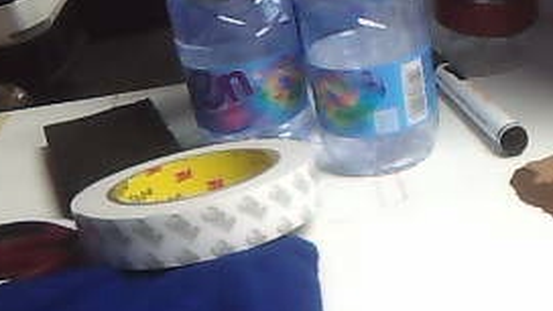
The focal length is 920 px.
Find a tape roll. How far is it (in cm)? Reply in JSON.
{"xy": [190, 206], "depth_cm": 39.5}
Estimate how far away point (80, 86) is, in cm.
245.3
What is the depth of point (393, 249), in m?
0.434
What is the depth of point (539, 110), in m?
0.534
